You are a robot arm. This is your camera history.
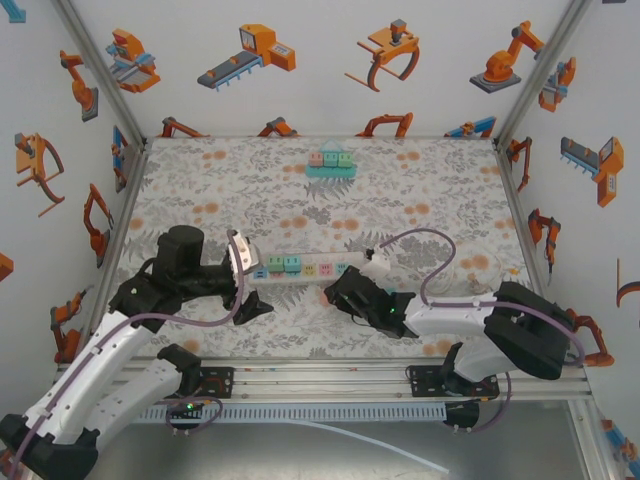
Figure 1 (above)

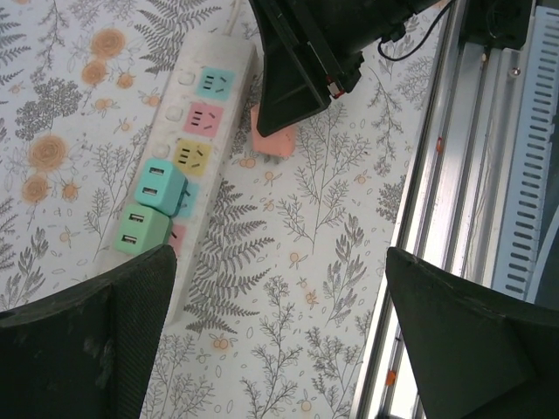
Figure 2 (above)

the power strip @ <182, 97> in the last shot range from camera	35.0 centimetres
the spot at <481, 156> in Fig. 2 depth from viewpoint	36.2 centimetres
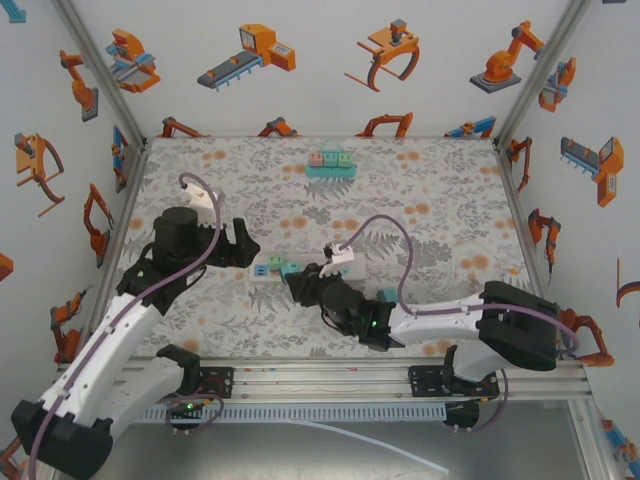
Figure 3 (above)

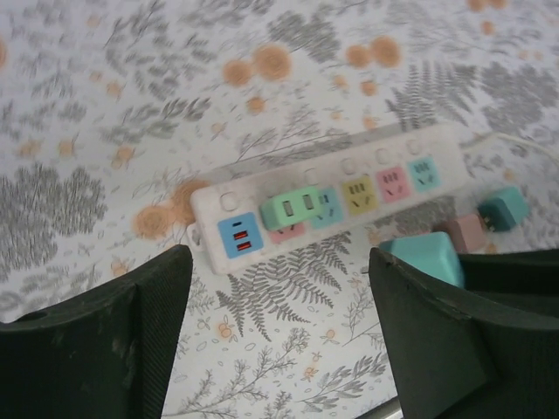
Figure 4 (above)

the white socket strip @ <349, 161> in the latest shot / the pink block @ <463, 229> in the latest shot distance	15.5 centimetres
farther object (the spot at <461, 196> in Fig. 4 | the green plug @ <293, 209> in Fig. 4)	The spot at <461, 196> in Fig. 4
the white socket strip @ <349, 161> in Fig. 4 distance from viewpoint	34.4 centimetres
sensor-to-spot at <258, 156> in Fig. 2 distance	36.7 centimetres
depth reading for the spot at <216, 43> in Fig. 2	36.4 centimetres
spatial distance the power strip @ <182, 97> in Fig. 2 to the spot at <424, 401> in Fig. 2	33.3 centimetres
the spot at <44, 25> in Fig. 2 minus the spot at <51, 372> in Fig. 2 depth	33.9 centimetres
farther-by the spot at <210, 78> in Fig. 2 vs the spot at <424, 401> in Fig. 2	24.7 centimetres
